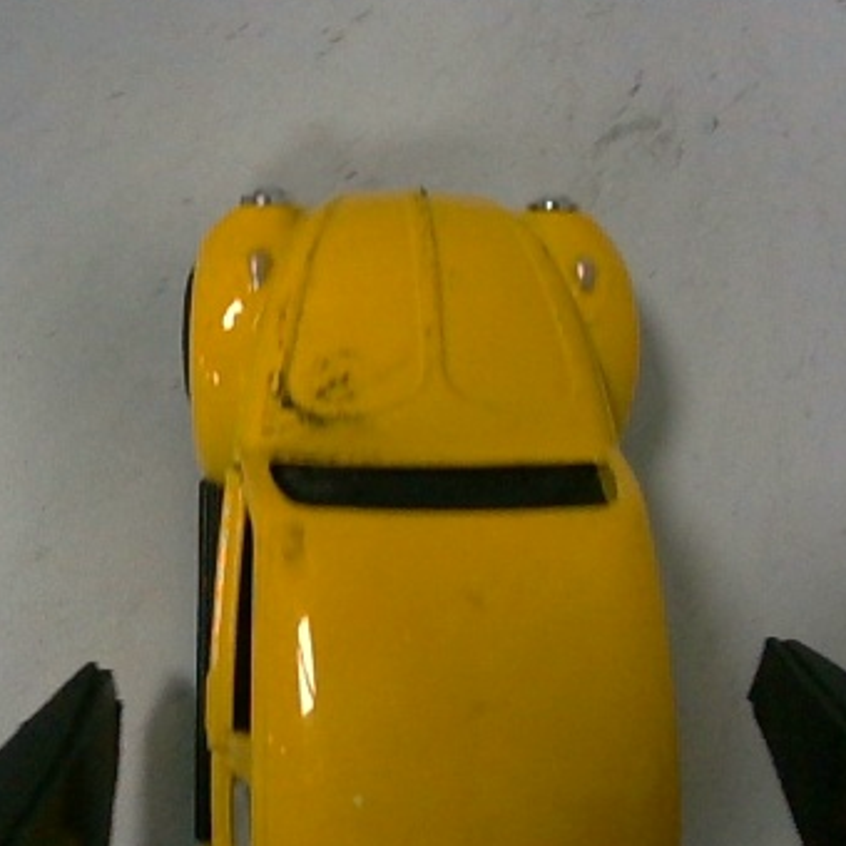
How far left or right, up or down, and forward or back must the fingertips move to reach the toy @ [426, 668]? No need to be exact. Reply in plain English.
Seen from the gripper's frame, the fingertips reach the toy @ [426, 668] by moving 2 millimeters right, 12 millimeters up and 13 millimeters back.

